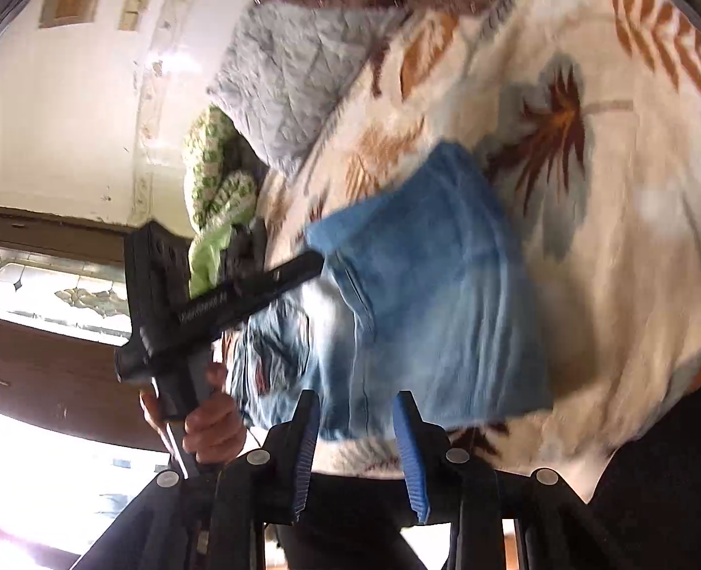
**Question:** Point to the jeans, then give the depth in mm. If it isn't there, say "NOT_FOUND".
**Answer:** <425, 294>, 198 millimetres

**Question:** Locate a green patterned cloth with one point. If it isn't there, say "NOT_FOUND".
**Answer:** <215, 174>

